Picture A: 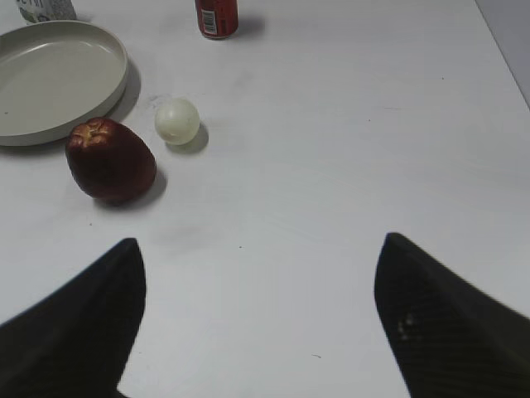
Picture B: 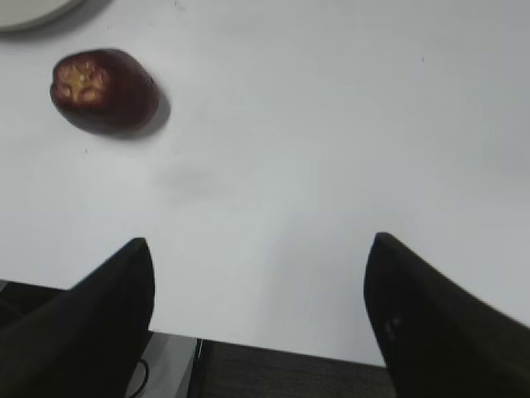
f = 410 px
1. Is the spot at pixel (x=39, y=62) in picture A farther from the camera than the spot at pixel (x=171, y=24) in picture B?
yes
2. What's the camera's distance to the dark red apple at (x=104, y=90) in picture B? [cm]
27.8 cm
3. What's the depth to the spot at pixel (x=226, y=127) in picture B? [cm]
35.9 cm
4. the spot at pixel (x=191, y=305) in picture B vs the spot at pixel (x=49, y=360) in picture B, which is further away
the spot at pixel (x=191, y=305) in picture B
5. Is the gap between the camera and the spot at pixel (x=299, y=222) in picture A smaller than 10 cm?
no
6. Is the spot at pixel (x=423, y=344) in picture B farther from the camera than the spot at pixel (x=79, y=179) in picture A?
no
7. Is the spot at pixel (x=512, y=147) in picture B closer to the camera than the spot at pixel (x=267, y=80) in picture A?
yes
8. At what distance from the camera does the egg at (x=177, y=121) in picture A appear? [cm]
40.3 cm
